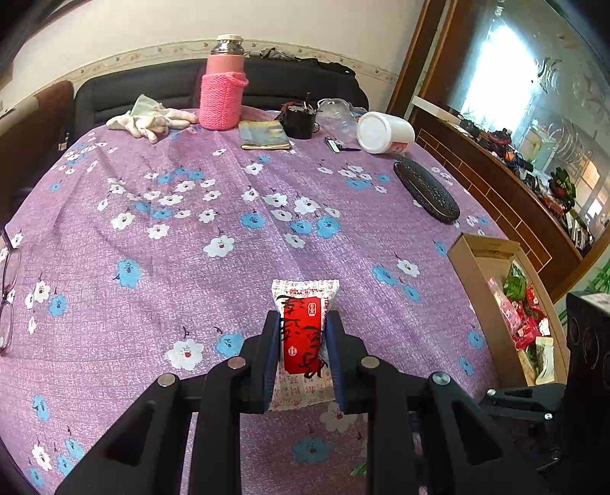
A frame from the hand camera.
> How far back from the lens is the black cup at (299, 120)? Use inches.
14.7 inches.
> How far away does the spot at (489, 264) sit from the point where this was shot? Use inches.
10.9 inches.
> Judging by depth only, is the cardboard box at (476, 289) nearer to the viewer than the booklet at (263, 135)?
Yes.
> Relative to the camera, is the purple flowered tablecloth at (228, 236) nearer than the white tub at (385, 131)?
Yes.
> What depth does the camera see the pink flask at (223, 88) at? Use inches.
12.0 inches.
